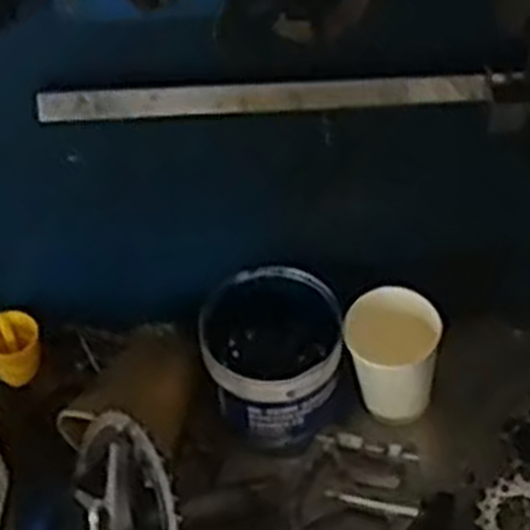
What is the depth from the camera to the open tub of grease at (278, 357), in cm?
73.4
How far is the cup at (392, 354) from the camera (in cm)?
73.6
